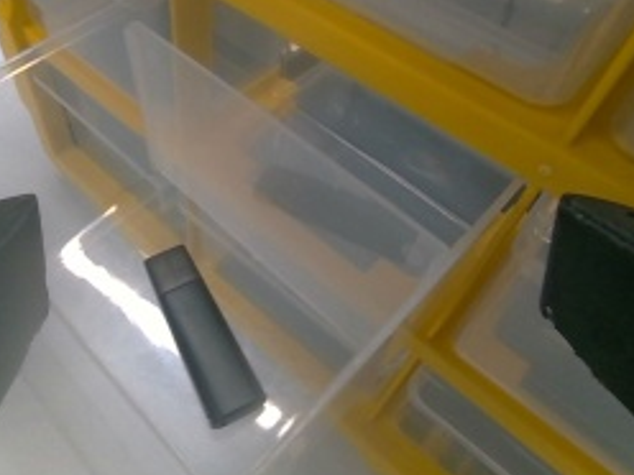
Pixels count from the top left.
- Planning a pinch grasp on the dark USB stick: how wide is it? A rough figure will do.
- 2 centimeters wide.
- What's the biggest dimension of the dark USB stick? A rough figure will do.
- I'd say 6 centimeters.
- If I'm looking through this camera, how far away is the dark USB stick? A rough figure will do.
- Estimated at 18 centimeters.
